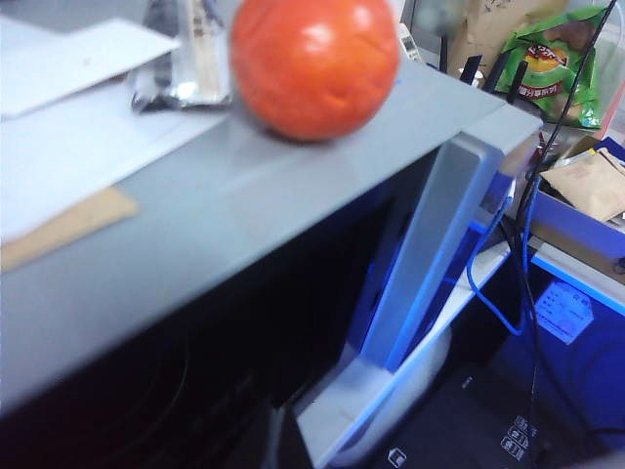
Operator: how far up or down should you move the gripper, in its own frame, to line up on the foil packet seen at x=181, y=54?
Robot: Up: 4.7 centimetres
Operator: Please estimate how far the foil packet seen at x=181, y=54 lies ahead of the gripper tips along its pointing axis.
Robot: 20.3 centimetres
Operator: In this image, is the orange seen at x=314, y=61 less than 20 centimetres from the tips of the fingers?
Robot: Yes
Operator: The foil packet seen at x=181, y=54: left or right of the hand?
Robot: Left
